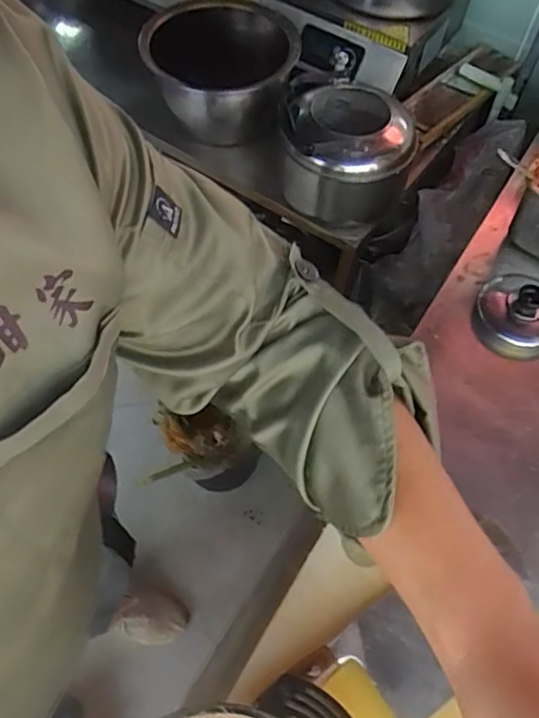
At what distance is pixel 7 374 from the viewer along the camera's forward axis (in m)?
0.230

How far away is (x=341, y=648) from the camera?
23.93 inches

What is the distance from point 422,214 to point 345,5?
405 mm

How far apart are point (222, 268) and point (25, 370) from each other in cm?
13.1

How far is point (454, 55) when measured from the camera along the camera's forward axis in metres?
1.233

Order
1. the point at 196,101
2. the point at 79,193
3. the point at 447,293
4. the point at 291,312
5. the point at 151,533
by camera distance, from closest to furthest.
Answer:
the point at 79,193 < the point at 291,312 < the point at 447,293 < the point at 196,101 < the point at 151,533

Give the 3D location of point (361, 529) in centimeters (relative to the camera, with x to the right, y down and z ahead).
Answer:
(5.1, 9.5, 32.7)

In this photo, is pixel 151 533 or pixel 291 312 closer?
pixel 291 312

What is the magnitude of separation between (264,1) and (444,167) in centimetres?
47.2

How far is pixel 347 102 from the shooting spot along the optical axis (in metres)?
1.070

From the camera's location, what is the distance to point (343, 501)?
334mm

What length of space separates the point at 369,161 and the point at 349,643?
2.329 feet

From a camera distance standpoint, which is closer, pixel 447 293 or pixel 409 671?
pixel 409 671

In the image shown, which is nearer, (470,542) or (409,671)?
(470,542)

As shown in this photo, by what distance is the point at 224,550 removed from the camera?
4.755 feet

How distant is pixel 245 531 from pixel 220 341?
3.969 ft

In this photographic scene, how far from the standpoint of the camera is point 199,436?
1.267 m

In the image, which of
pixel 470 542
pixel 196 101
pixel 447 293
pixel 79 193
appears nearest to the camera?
pixel 79 193

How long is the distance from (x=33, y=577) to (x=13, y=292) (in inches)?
5.65

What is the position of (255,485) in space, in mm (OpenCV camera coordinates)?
(-36, 325, 1509)

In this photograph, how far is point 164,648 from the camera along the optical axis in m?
1.299

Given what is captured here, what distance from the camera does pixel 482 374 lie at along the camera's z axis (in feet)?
2.645

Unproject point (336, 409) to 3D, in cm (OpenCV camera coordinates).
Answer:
(3.8, 2.9, 34.0)
